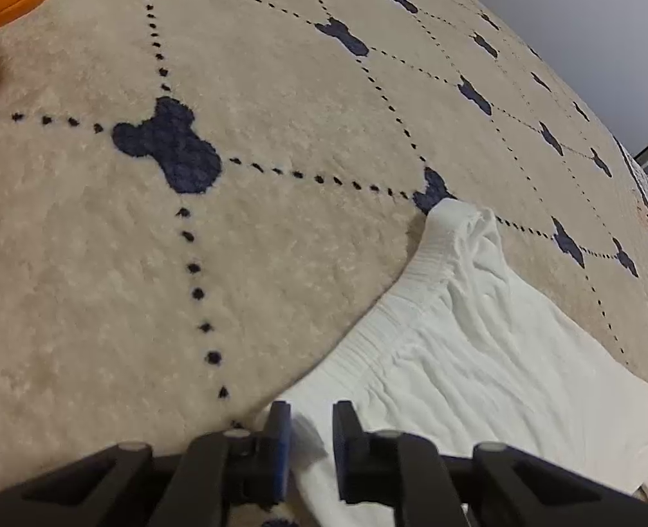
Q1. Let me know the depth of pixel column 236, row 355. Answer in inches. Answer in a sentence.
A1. The estimated depth of pixel column 236, row 355 from the camera is 7.5 inches.

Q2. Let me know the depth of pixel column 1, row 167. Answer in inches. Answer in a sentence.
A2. The estimated depth of pixel column 1, row 167 from the camera is 6.7 inches.

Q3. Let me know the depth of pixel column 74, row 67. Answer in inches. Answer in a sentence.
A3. The estimated depth of pixel column 74, row 67 from the camera is 8.8 inches.

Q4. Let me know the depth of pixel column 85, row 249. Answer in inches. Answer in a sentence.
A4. The estimated depth of pixel column 85, row 249 from the camera is 6.9 inches.

